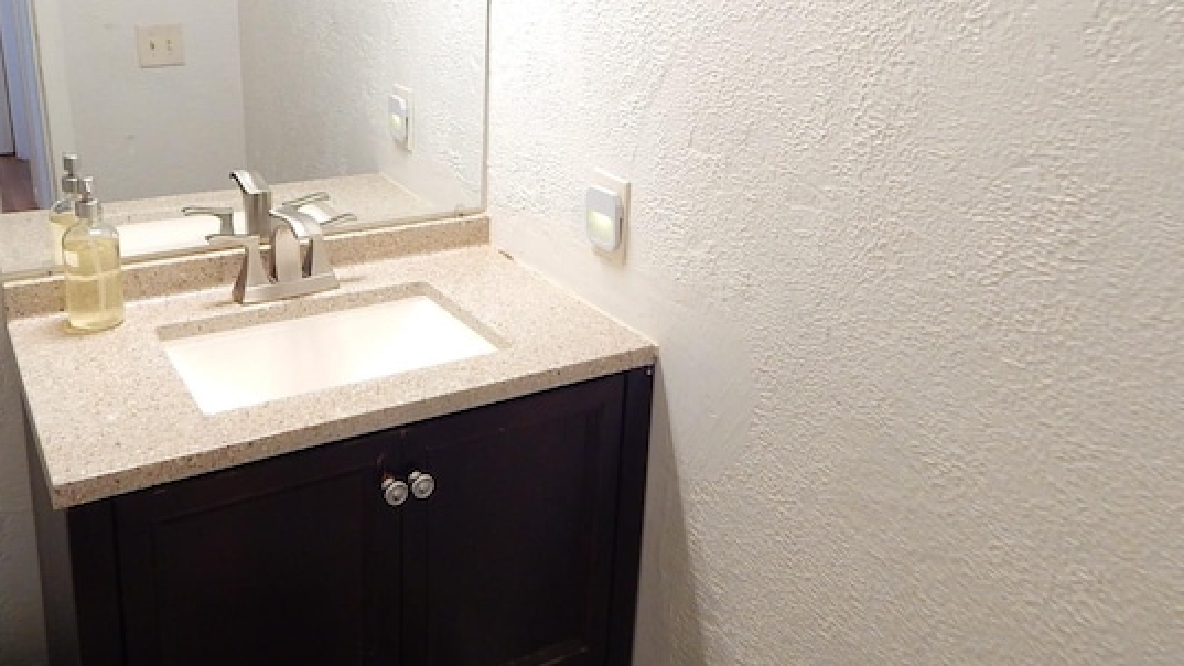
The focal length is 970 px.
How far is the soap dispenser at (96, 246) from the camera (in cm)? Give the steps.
Opposite edges: (85, 178), (96, 332)
True size ≈ 20.5 cm
Apparent size = √((96 − 85)² + (332 − 178)²) = 154 px
Distance = focal length × true size / apparent size = 970 × 20.5 / 154 = 129.1 cm
